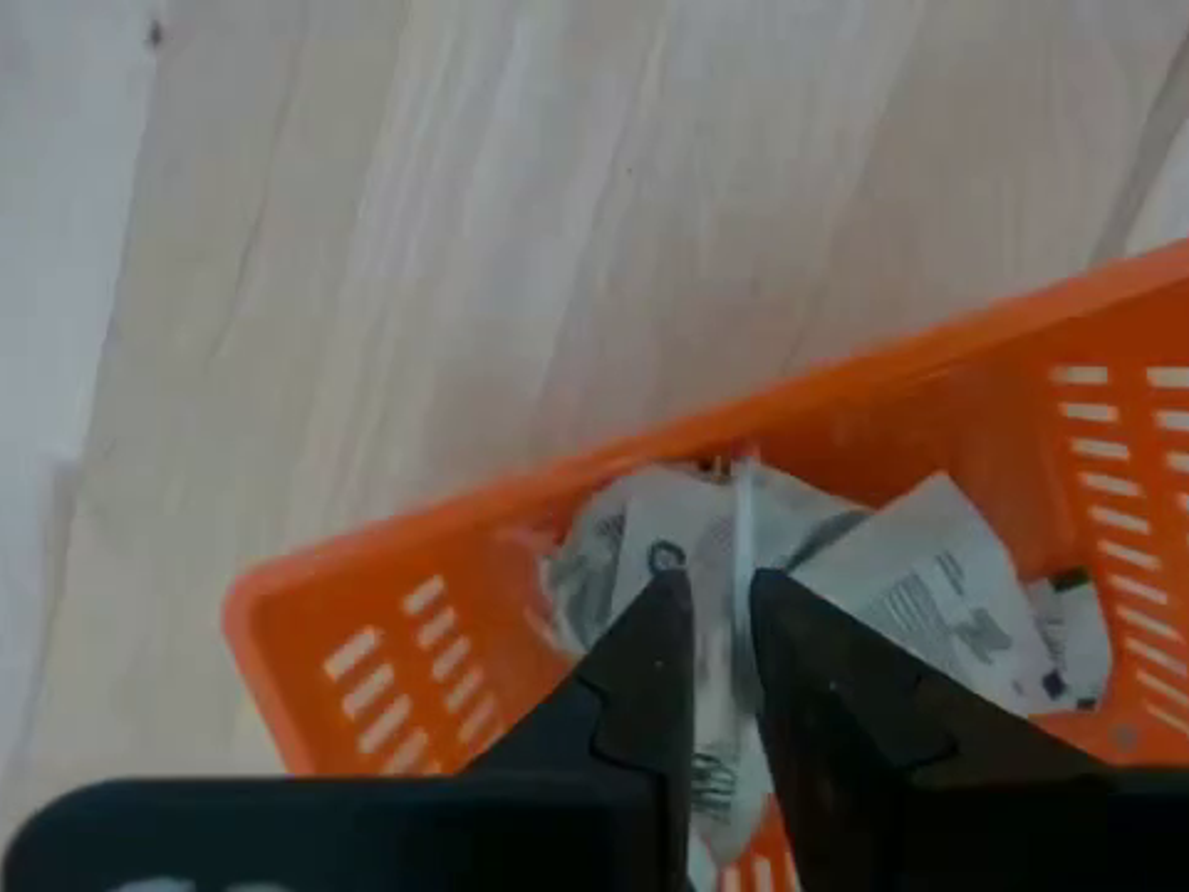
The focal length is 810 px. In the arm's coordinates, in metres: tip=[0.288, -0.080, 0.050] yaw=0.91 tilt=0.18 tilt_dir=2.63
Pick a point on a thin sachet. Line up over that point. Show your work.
Thin sachet: at (734, 536)
Going straight down, the gripper lands at: (700, 524)
Error right in the picture ≈ 0.006 m
Error up in the picture ≈ -0.001 m
Picture right, in the arm's axes = (cos(yaw), sin(yaw)) = (cos(0.91), sin(0.91)) = (0.614, 0.790)
Picture up, in the arm's axes = (-sin(yaw), cos(yaw)) = (-0.790, 0.614)
Move = error right × picture right + error up × picture up = 0.006 × (0.614, 0.790) + (-0.001) × (-0.790, 0.614) = (0.004, 0.004) m
New position = tip + move = (0.288, -0.080) + (0.004, 0.004) = (0.292, -0.076) m
Length of the move = √(0.004² + 0.004²) = 0.006 m
Lined up to begin with (within 0.02 m)? 0.006 < 0.02, so yes
